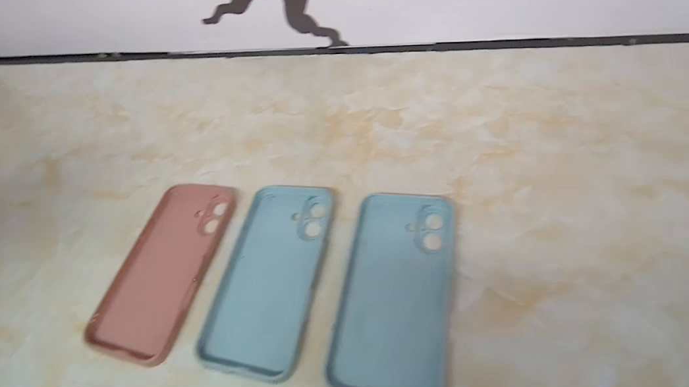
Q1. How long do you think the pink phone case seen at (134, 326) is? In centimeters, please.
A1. 15.3

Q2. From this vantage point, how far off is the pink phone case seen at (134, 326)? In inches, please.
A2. 13.6

